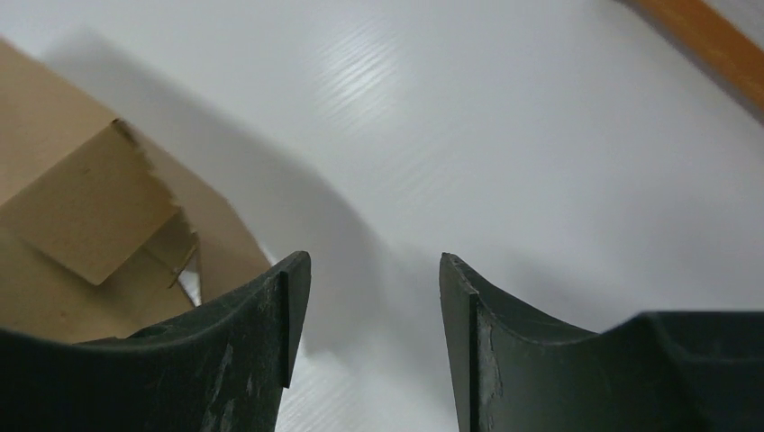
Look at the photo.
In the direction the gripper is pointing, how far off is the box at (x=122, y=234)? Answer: Around 1.9 centimeters forward.
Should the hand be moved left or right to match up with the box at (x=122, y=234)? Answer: The box at (x=122, y=234)? left.
